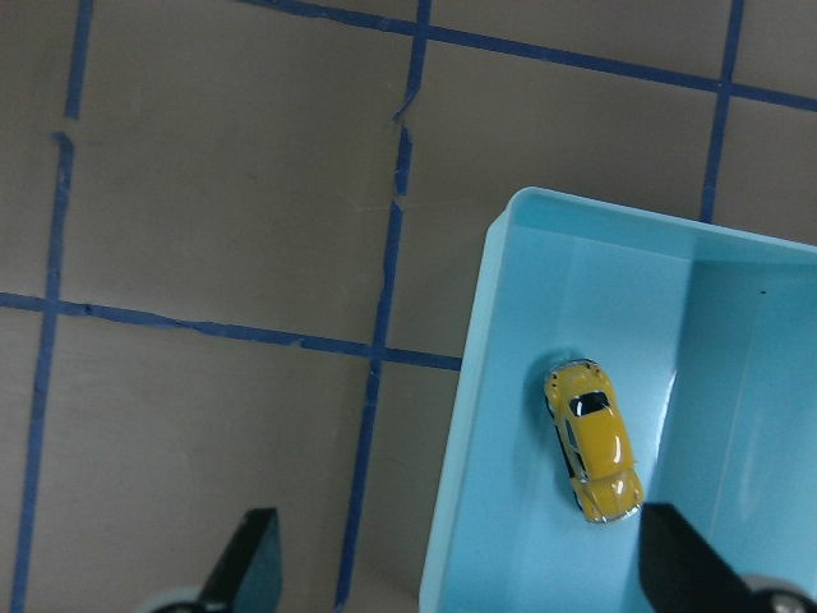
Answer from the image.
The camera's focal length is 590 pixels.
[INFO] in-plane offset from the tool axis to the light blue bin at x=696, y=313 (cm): right 20.8, up 2.5
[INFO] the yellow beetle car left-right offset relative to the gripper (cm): right 10.8
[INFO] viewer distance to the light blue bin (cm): 45.8
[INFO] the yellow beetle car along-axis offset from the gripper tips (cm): 26.0
